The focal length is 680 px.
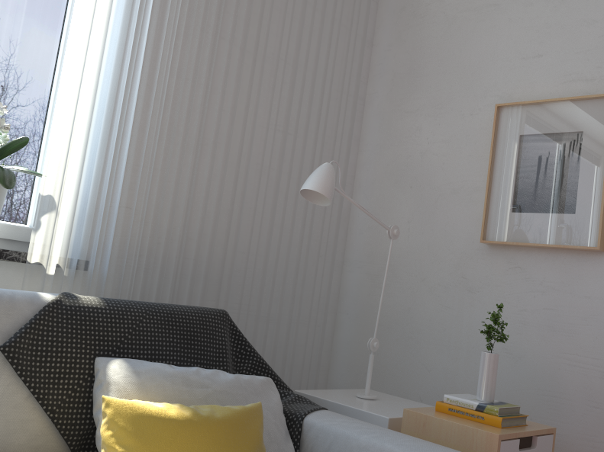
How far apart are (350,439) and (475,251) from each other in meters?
1.05

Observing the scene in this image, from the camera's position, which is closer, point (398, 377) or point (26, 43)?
point (26, 43)

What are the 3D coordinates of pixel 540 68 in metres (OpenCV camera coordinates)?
(0.87, -0.58, 2.46)

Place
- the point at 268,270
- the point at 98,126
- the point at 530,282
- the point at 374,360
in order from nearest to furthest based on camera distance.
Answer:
1. the point at 98,126
2. the point at 530,282
3. the point at 268,270
4. the point at 374,360

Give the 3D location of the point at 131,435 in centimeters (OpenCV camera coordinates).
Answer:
(-35, 43, 142)

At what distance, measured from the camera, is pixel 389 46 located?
299cm

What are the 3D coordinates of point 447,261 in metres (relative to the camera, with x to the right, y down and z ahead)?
(0.56, 0.14, 2.61)

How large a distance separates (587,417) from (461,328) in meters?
0.53

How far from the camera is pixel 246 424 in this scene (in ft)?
5.08

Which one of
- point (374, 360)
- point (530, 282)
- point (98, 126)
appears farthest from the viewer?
point (374, 360)

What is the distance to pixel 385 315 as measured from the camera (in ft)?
9.07

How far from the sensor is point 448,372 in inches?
99.4

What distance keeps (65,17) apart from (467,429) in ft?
6.00

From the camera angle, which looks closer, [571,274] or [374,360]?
[571,274]

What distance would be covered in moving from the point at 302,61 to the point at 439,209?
2.60ft

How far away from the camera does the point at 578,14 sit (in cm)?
239

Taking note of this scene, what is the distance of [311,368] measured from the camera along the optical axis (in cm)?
276

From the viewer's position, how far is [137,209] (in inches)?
84.5

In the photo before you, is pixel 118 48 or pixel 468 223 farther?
pixel 468 223

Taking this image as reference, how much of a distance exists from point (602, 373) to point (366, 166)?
1286mm

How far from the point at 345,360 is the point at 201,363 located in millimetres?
1056

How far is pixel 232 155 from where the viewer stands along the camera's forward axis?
242cm

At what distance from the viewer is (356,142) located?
9.85 feet
